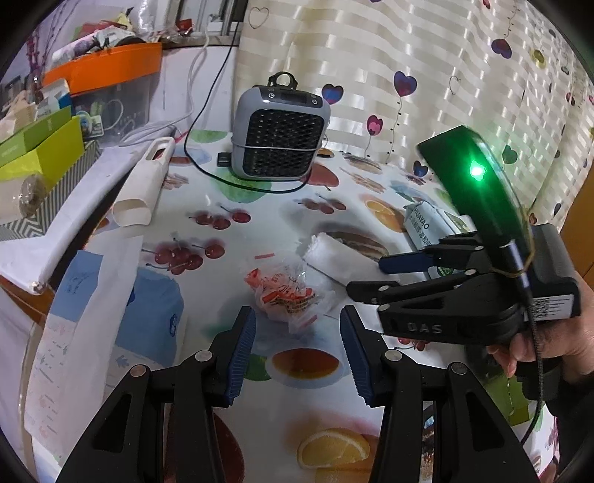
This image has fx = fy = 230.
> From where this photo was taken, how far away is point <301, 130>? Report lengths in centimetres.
25.5
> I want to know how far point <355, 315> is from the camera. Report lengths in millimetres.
108
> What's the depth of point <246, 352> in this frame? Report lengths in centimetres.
9.7
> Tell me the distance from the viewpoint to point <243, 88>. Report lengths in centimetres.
36.9
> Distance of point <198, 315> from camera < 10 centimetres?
No
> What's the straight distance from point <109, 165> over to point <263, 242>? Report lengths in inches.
12.9
